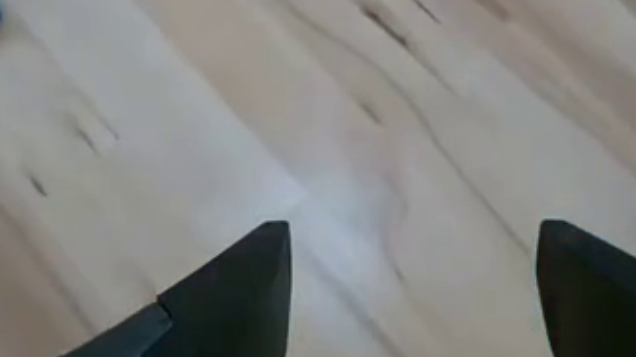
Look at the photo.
From the lens, the spot at (x=320, y=211) is about 0.263 m away.
The z-distance from the camera to the spot at (x=393, y=20) is 0.290 m.
Comparing how far the spot at (x=623, y=301) and the spot at (x=363, y=346) are from the camera, the farther is the spot at (x=363, y=346).
Seen from the camera, the spot at (x=274, y=116) lies at a depth of 0.275 m.
